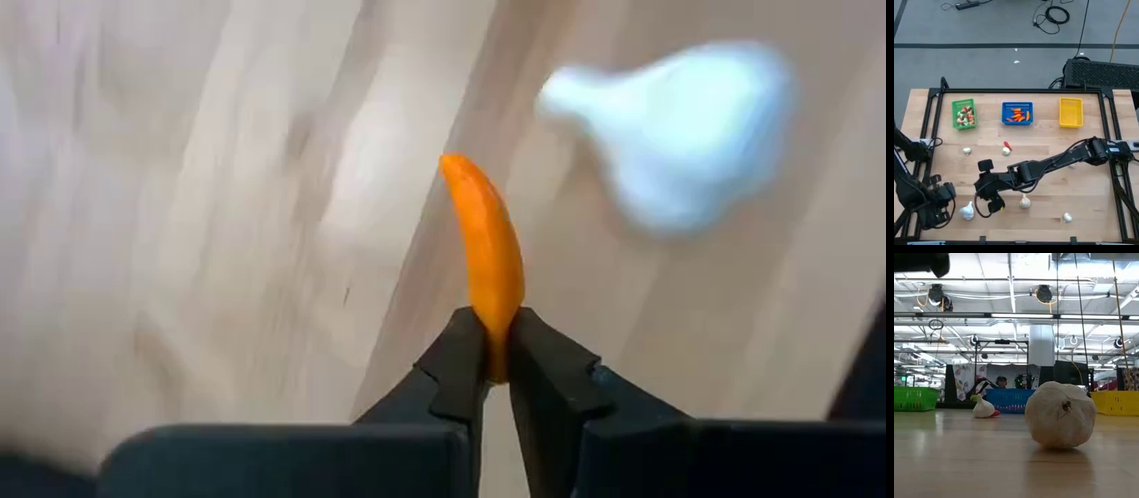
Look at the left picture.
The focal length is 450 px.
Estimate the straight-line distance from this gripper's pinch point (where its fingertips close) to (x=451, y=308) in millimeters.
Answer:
71

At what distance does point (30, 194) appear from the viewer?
0.561 feet

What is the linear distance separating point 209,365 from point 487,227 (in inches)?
5.69

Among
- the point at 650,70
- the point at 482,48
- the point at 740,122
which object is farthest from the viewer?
the point at 482,48

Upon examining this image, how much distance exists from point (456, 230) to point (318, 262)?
5.6cm

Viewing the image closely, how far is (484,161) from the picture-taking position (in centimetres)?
17.3

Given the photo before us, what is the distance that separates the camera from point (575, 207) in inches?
6.93

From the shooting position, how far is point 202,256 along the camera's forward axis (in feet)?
0.57

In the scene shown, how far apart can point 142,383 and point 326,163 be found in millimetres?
118

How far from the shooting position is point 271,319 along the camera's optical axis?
0.18 metres

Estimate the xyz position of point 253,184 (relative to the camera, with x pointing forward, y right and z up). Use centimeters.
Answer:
(17.2, -7.4, 2.7)

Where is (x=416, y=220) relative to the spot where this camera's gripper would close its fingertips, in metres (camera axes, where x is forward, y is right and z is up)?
(0.066, -0.022, 0.032)

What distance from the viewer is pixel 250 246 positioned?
6.90 inches

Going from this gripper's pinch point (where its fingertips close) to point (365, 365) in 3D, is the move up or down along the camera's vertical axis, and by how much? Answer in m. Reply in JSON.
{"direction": "down", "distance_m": 0.026}

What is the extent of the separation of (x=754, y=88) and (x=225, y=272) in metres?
0.19

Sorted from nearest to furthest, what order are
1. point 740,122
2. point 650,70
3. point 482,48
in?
1. point 740,122
2. point 650,70
3. point 482,48

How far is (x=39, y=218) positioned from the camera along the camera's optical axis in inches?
6.78

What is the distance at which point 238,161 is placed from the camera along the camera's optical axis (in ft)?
0.56

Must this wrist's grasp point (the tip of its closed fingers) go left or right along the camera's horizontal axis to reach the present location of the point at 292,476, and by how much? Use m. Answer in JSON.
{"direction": "left", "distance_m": 0.022}

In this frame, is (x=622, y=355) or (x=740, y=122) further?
(x=622, y=355)

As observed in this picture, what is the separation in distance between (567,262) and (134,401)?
0.18m

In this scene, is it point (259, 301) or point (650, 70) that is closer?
point (650, 70)

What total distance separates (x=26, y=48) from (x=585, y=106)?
0.21 meters

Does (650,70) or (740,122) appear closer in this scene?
(740,122)

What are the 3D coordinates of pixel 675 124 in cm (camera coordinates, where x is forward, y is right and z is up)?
(12.6, 6.5, 3.7)

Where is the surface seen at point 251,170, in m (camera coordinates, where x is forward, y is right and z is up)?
(0.172, -0.075, 0.032)

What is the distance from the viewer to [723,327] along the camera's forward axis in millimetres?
183
